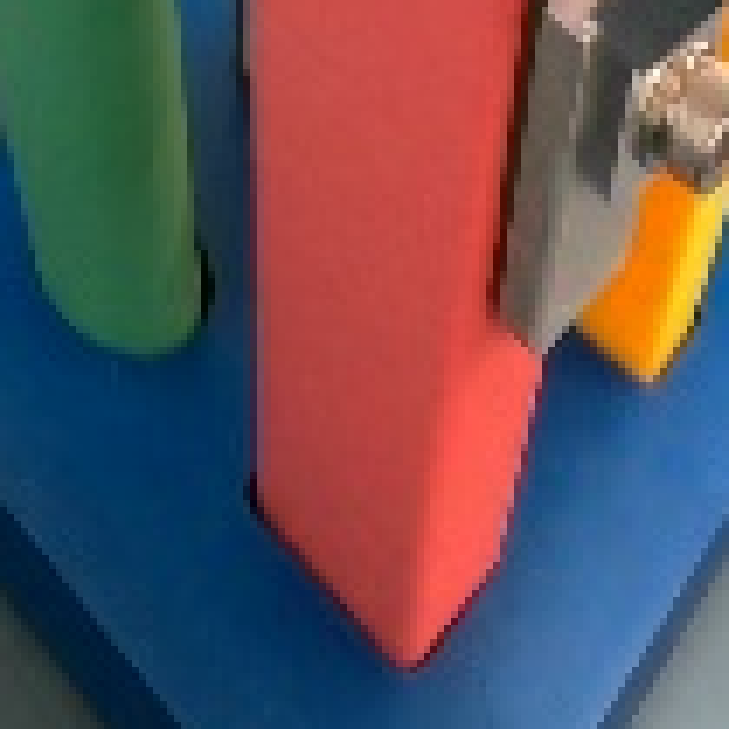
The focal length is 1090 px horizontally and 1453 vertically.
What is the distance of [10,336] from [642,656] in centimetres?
13.1

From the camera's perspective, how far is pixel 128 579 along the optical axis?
19.5cm

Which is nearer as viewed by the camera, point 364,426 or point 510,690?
point 364,426

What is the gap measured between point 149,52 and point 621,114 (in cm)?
9.4

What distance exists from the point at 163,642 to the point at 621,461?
91 millimetres

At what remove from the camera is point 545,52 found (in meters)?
0.11

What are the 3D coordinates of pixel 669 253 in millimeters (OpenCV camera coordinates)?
(54, -15, 194)

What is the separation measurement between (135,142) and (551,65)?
0.313ft

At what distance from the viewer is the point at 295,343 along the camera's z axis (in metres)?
0.17

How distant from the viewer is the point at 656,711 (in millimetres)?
242

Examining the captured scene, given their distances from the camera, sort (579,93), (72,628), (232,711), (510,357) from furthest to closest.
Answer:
(72,628) → (232,711) → (510,357) → (579,93)

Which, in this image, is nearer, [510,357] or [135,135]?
[510,357]

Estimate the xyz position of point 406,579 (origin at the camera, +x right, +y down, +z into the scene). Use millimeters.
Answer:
(7, 26, 174)

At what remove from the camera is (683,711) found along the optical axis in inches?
9.55

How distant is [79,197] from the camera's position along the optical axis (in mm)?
191

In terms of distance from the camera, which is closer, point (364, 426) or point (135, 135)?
point (364, 426)

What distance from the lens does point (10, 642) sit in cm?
24.2

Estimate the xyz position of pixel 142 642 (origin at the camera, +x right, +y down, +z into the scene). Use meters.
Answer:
(-0.039, 0.036, 0.189)

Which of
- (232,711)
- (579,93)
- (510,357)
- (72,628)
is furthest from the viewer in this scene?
(72,628)

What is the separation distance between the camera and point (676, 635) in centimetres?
23.1

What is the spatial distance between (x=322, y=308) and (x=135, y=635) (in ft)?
0.20

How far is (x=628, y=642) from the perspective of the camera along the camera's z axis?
0.636ft
